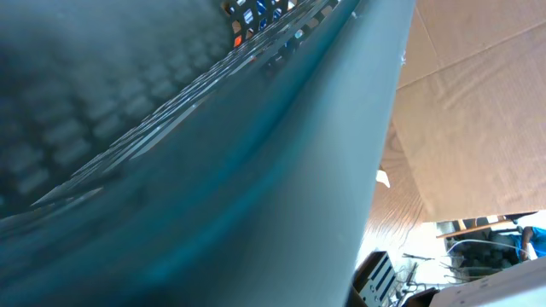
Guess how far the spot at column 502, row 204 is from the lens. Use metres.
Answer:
Around 0.70 m.
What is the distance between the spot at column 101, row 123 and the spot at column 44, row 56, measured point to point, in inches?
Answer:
Around 3 in.
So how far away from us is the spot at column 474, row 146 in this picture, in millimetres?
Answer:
Around 709 mm.
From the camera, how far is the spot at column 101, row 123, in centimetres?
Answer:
Around 27 cm.
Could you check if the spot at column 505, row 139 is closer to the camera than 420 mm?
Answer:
No.
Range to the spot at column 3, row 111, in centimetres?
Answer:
Around 22 cm.
